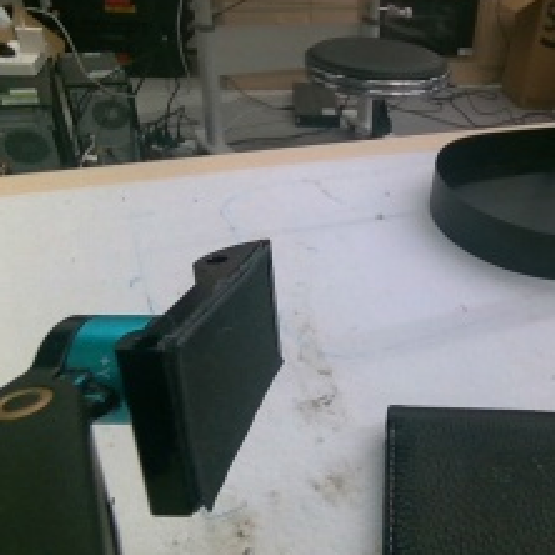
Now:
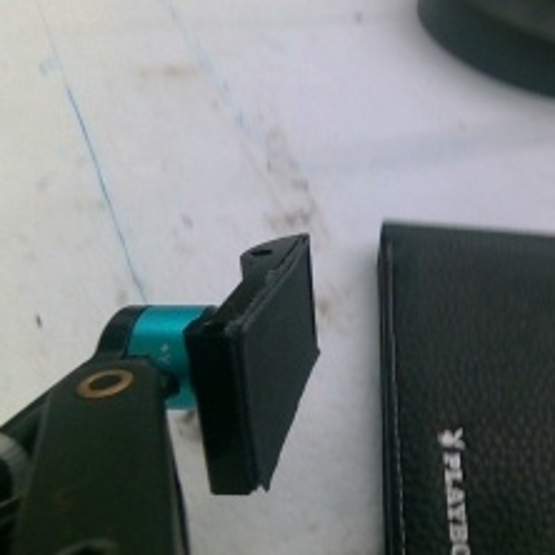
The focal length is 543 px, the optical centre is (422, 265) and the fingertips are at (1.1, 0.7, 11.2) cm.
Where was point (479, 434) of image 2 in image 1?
out of view
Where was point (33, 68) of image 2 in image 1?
[125, 285]
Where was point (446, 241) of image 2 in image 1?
[444, 420]
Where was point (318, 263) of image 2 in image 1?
[336, 441]
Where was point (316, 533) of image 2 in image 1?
out of view
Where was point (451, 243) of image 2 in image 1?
[449, 422]
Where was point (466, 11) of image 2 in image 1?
[463, 207]
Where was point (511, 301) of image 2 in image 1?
[494, 474]
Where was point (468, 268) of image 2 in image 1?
[459, 445]
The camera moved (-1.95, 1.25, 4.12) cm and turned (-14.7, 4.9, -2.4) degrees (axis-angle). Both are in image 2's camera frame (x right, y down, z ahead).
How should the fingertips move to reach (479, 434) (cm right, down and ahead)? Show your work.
In image 1: out of view, so can't triangulate
Depth ≈ 12.9 cm
Right of the camera = (x - centre x) × depth / focal length = (479 - 422) × 12.9 / 543 = 1.4 cm
Down from the camera = (y - centre y) × depth / focal length = (434 - 265) × 12.9 / 543 = 4.0 cm
Offset = (right, down, depth) - fingertips = (1.4, 4.0, 12.9) - (1.1, 0.7, 11.2) = (0.3, 3.3, 1.7) cm
Between the fingers? no
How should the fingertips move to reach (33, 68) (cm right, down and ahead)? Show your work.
In image 1: (125, 285)
Lens distortion: small
With the camera's turn undone = (125, 285) rotated by (14.7, -4.9, 2.4) degrees = (54, 126)
Parallax in y = 126 - 68 = 58 px
Pixels from centre = 126 - 265 = -139 px
Depth = (focal length × move down - pixels from centre × move ahead) / parallax = (543 × 1.25 - (-139) × 4.12) / 58 = (678.75 - (-572.68)) / 58 = 1251.43 / 58 = 21.6 cm
Right of the camera ≈ -15.7 cm
Down from the camera ≈ -7.9 cm
Offset = (right, down, depth) - fingertips = (-15.7, -7.9, 21.6) - (1.1, 0.7, 11.2) = (-16.8, -8.6, 10.4) cm
Between the fingers? no
